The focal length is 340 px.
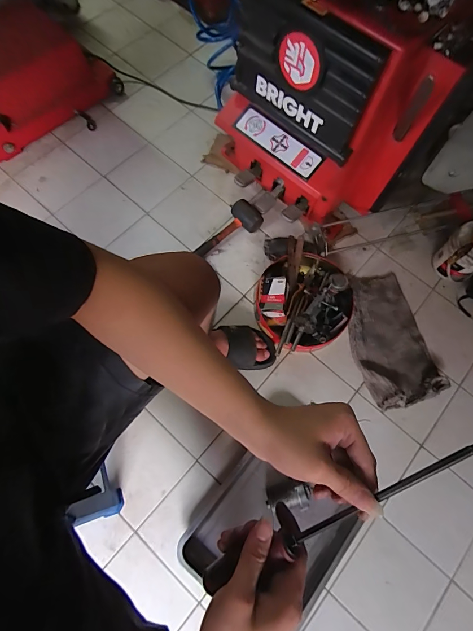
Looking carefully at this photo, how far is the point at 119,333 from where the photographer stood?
35.2 centimetres

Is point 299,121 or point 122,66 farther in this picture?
point 122,66

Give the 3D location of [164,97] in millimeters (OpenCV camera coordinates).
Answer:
(-249, -753, 1160)

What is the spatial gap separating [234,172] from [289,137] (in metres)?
0.302

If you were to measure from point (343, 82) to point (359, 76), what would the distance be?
0.038 meters

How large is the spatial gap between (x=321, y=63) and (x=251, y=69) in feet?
0.585

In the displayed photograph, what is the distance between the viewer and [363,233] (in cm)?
104.8

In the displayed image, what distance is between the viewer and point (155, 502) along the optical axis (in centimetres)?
77.3

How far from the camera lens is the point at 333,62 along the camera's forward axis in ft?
2.028

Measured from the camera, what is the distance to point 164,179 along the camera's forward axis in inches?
40.89

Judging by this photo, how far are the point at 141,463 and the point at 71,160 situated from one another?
3.076 ft

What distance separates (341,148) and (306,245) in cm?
31.2

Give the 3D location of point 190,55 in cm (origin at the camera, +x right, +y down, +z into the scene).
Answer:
(-16.7, -94.4, 121.5)

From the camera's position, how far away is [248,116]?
2.701ft

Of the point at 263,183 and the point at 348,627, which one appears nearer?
the point at 348,627

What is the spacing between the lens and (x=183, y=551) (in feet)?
2.378

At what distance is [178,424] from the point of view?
32.21 inches

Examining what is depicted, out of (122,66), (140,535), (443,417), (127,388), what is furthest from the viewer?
(122,66)

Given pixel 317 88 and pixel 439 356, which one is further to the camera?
pixel 439 356

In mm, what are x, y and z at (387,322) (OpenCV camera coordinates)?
(423, 20, 939)

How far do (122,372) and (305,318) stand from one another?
0.503 meters

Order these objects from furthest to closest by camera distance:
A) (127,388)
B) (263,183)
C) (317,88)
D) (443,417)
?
(263,183) > (443,417) > (317,88) > (127,388)

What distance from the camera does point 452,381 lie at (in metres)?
0.881
